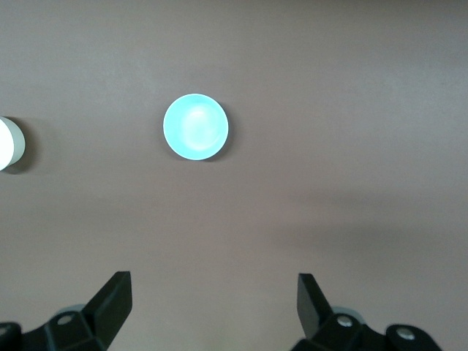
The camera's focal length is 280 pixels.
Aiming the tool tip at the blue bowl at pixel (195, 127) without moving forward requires sixty-four millimetres left and one hundred ten millimetres up.
